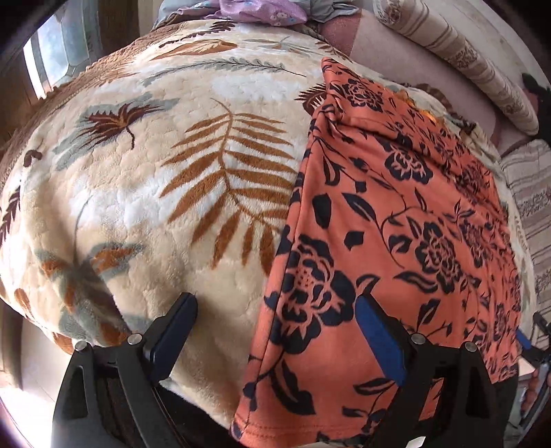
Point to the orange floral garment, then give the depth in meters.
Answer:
[395, 214], 0.160 meters

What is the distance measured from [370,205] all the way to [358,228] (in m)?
0.03

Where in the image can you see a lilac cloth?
(261, 10)

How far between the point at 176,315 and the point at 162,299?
21 millimetres

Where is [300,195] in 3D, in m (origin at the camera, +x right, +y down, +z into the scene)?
(0.017, -0.028, 0.142)

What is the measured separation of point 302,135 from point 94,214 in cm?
19.1

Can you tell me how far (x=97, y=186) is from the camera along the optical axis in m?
0.12

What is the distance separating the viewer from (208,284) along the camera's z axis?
111 mm

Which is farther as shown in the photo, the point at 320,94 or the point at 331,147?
the point at 320,94

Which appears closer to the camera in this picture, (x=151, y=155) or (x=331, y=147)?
(x=151, y=155)

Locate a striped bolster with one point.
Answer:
(458, 55)

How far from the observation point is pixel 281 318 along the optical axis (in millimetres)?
108

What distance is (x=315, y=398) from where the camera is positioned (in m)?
0.10

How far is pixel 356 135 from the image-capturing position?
0.18 meters

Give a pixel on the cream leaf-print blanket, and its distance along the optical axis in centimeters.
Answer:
(155, 179), 12.8 centimeters

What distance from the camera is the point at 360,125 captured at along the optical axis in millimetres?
206

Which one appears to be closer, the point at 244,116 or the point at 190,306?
the point at 190,306

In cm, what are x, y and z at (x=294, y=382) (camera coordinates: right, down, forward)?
(1.1, 8.2, 10.0)

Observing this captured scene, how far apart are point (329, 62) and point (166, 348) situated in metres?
0.40

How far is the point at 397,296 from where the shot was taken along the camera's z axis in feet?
0.42

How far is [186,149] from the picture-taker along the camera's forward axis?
14.4cm
